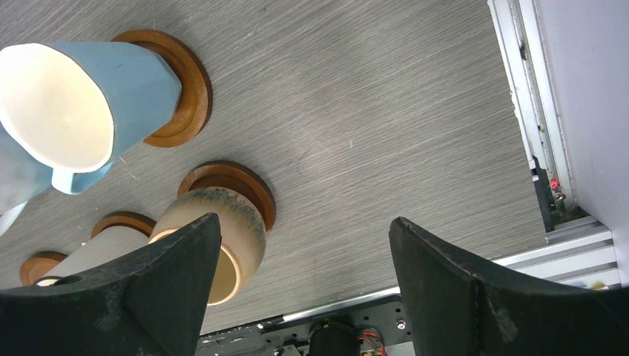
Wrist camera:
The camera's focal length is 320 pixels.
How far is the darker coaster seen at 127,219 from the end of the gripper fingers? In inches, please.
The distance from the fingertips to the darker coaster seen at 127,219 is 12 in.
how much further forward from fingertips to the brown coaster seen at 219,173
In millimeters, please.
Projected onto the approach axis, the distance from the fingertips to the brown coaster seen at 219,173 comes to 136 mm.
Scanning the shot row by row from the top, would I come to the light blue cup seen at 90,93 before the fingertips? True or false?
True.
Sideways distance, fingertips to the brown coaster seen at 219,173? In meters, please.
Centering the tool tip on the brown coaster seen at 219,173 calls for a sideways translation of 0.09 m left.
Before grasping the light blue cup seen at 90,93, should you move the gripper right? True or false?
False
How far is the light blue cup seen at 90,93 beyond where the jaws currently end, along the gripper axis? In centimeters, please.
The forward distance from the fingertips along the tool axis to the light blue cup seen at 90,93 is 8 cm.
